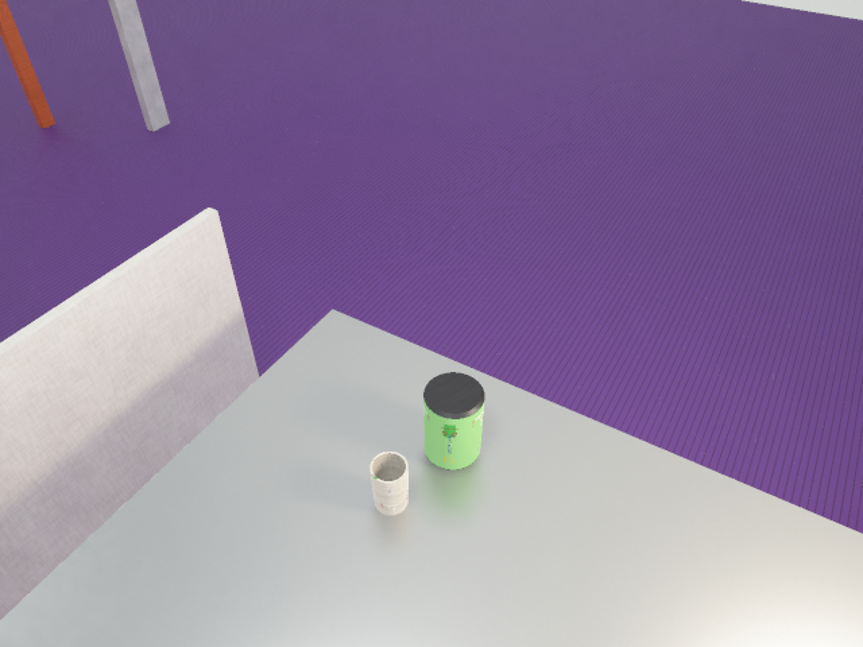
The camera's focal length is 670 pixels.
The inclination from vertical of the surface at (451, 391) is 90 deg.
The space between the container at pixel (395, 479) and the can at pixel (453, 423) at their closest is 5 cm.
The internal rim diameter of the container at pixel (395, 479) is 4 cm.
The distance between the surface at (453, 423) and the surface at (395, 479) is 11 cm.
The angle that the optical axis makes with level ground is 43 deg.
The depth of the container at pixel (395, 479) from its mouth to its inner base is 7 cm.
